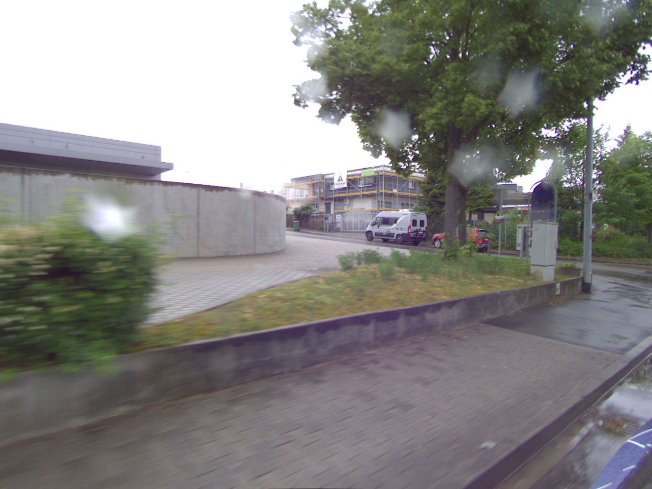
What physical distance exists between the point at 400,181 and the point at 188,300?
153 feet

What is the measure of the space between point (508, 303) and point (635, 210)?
25.4 m

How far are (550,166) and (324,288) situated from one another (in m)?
28.7

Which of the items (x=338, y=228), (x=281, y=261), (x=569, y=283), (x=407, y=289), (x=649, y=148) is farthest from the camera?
(x=338, y=228)

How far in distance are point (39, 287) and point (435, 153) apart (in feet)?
41.9

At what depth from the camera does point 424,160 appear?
14159 mm

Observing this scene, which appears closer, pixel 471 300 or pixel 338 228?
pixel 471 300

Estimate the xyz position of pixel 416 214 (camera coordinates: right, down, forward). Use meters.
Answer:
(6.87, -2.17, 30.84)

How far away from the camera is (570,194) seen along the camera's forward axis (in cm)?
2740

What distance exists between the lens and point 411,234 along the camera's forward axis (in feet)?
100

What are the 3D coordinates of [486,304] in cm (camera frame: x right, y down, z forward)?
(261, 94, 666)

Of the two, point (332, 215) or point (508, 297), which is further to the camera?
point (332, 215)

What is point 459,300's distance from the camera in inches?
240

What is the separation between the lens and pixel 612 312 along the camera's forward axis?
7697 millimetres

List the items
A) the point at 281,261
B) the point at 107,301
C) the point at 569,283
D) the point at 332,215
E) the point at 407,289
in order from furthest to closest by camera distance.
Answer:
the point at 332,215
the point at 281,261
the point at 569,283
the point at 407,289
the point at 107,301

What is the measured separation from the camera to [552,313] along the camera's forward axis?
728 centimetres

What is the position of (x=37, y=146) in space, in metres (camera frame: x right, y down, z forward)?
(-19.89, -6.47, 27.30)

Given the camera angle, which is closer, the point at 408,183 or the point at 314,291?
the point at 314,291

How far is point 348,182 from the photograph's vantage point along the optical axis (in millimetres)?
52137

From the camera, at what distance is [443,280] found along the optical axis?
23.8 ft

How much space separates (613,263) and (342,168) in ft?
111

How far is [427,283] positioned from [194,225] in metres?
9.38

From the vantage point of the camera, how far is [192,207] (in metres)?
13.7
